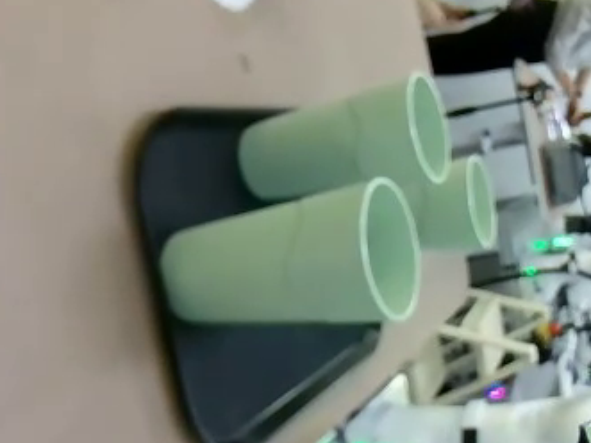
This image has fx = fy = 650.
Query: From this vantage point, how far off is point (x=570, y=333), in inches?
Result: Approx. 101.5 in.
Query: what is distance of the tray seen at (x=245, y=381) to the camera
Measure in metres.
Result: Approx. 0.506 m.
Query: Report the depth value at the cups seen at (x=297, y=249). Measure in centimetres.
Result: Approx. 37.7 cm.
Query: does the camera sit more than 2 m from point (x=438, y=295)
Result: Nope.
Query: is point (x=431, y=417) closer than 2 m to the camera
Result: Yep.
